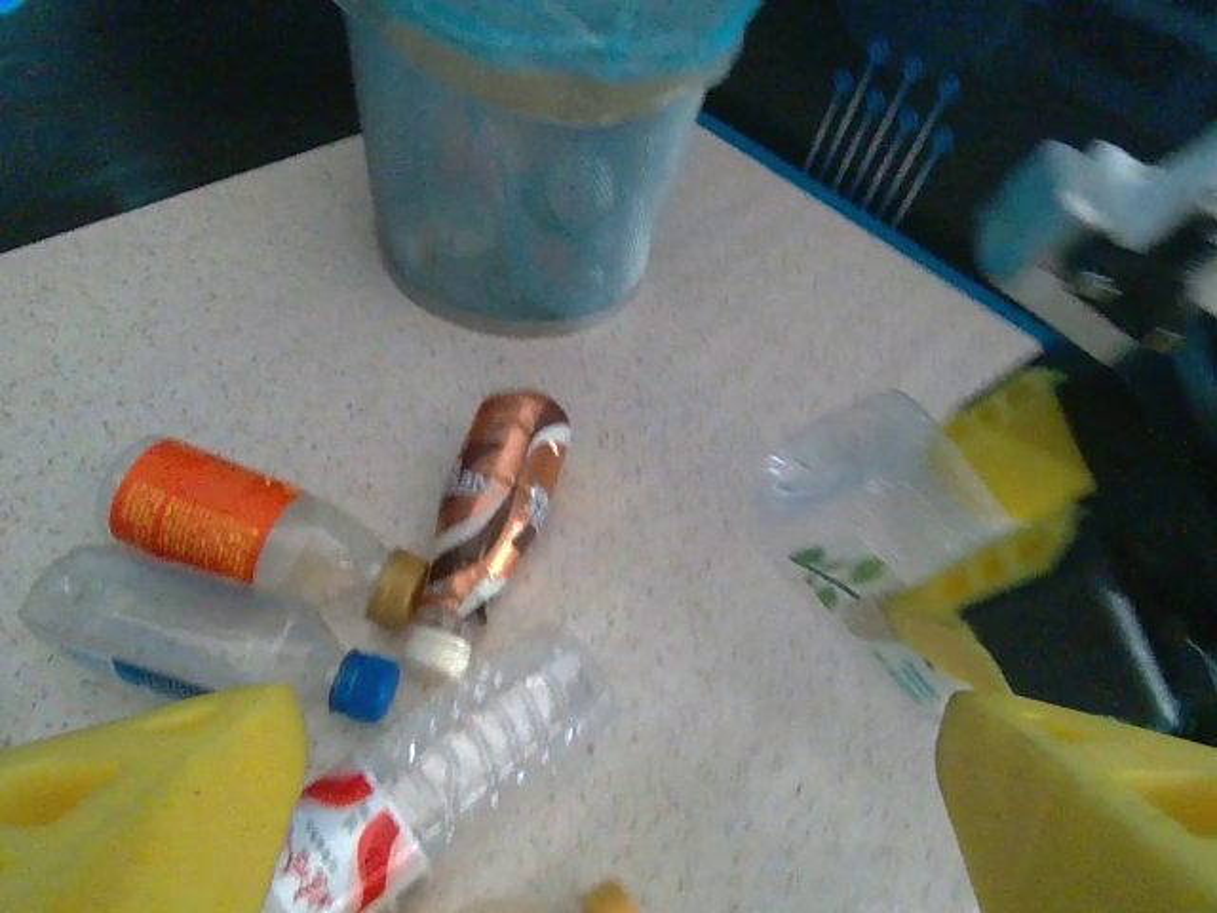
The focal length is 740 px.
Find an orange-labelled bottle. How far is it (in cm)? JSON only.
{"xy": [210, 510], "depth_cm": 35.4}
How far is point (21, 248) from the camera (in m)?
0.508
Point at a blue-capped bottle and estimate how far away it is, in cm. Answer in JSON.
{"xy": [191, 638], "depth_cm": 32.5}
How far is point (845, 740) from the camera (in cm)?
40.2
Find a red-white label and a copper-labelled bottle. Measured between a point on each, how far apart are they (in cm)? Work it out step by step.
Red-white label: pixel (356, 845), depth ≈ 27.8 cm
Copper-labelled bottle: pixel (499, 499), depth ≈ 39.3 cm
Offset in the image plane ≈ 13.0 cm
Depth offset = 39.3 − 27.8 = 11.5 cm
Distance = √(offset in the image plane² + depth offset²) = √(13.0² + 11.5²) = 17.4 cm
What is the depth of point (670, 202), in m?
0.682
